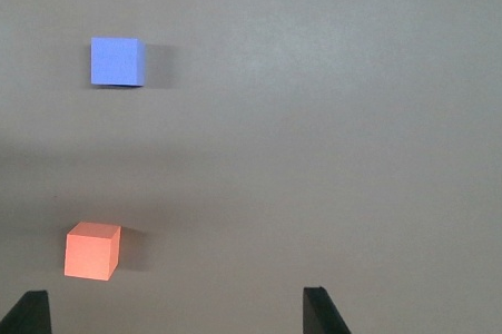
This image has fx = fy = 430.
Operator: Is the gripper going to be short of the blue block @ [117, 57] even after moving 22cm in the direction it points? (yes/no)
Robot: yes
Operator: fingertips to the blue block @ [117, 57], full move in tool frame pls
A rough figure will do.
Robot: left 0.10m, up 0.12m, forward 0.40m
